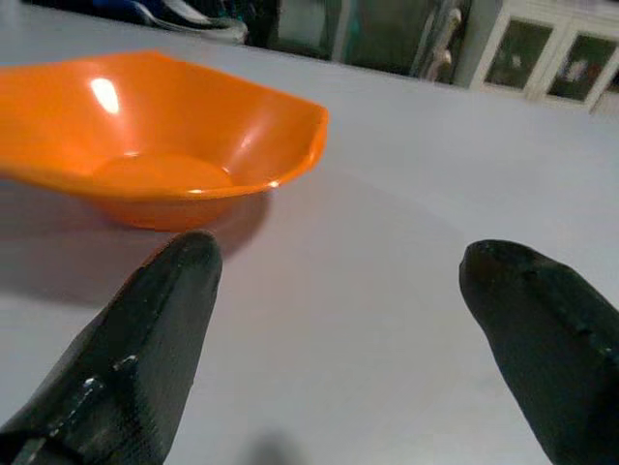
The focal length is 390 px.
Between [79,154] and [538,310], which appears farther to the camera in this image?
[79,154]

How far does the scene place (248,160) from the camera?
262 millimetres

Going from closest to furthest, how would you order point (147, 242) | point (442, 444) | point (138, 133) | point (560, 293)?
point (560, 293) < point (442, 444) < point (147, 242) < point (138, 133)

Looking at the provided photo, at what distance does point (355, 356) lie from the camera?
159 mm

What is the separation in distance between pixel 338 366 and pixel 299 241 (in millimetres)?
80

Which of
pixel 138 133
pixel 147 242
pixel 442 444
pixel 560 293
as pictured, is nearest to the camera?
pixel 560 293

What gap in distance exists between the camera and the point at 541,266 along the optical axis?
3.08 inches

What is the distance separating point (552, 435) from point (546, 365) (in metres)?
0.013

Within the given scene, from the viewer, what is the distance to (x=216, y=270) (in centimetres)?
9.6

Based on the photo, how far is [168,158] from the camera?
0.883 feet

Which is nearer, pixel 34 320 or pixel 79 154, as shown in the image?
pixel 34 320

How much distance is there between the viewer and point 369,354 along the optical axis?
0.161 m

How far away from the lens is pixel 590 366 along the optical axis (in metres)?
0.062

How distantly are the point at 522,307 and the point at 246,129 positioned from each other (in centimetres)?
22.8

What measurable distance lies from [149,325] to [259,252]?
0.142 metres

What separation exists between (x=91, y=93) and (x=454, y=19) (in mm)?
842

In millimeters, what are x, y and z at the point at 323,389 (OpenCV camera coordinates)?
(6, 60, 145)

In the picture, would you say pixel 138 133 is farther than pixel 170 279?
Yes

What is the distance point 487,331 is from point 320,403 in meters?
0.073

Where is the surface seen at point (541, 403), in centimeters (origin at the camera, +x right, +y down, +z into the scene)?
(4.4, 3.3, 7.4)

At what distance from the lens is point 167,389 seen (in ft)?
0.226

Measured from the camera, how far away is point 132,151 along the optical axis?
264 millimetres

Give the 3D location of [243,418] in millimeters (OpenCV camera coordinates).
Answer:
(-22, 64, 131)
